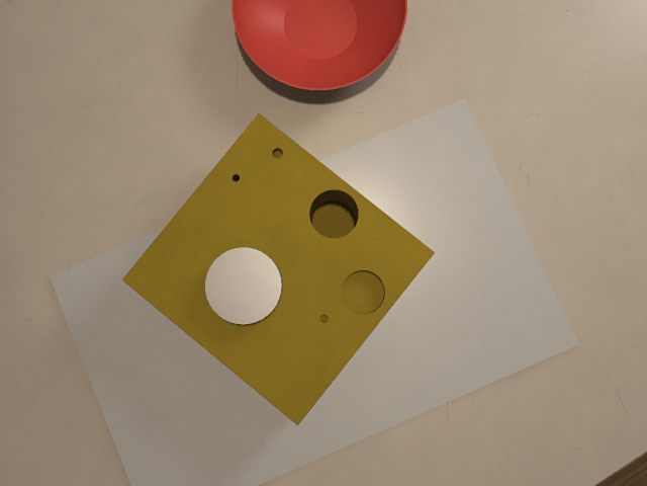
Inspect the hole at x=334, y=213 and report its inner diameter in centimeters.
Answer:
Approx. 3.5cm.
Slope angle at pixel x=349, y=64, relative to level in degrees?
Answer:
Approx. 35 deg.
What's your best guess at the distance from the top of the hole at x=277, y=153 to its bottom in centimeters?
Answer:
Approx. 0.8cm.
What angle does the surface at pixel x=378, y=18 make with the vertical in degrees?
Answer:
Approx. 55 deg.
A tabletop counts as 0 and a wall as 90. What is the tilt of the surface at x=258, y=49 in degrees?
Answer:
Approx. 44 deg.
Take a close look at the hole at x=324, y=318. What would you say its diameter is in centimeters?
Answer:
Approx. 0.6cm.
